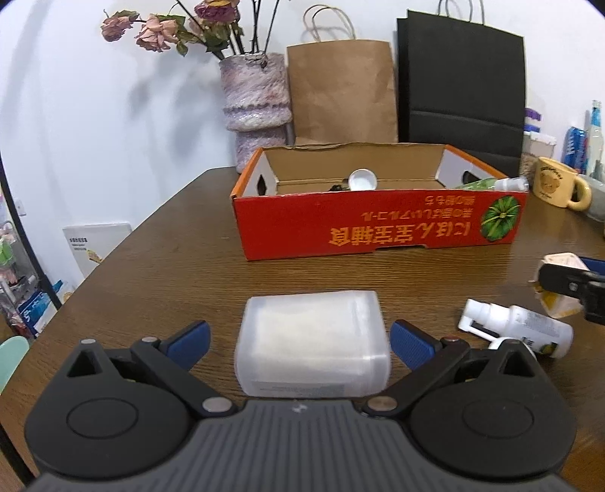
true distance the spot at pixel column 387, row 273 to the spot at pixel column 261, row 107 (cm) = 37.5
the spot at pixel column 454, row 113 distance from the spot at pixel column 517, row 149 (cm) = 15.9
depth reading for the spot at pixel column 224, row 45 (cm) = 39.8
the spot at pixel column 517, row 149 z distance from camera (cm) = 41.3
